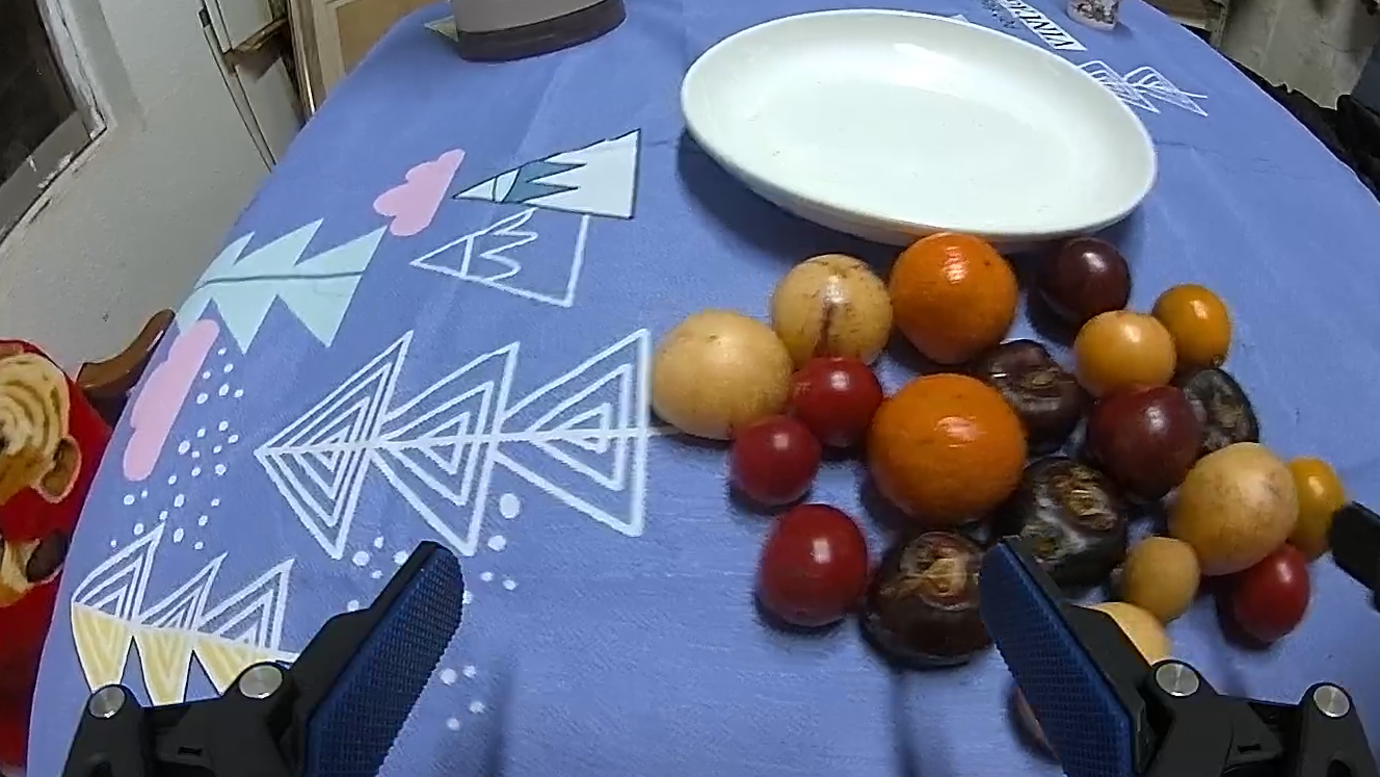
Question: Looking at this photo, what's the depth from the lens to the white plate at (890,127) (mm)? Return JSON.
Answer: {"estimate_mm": 336}

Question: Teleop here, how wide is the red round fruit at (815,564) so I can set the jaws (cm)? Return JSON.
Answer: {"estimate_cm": 2.9}

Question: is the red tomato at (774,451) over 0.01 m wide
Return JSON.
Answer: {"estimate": true}

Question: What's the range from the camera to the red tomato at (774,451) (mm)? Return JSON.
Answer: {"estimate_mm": 182}

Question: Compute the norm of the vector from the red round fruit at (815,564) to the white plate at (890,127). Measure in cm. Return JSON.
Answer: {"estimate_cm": 26.7}

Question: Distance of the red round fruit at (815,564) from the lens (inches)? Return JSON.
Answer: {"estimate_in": 6.2}

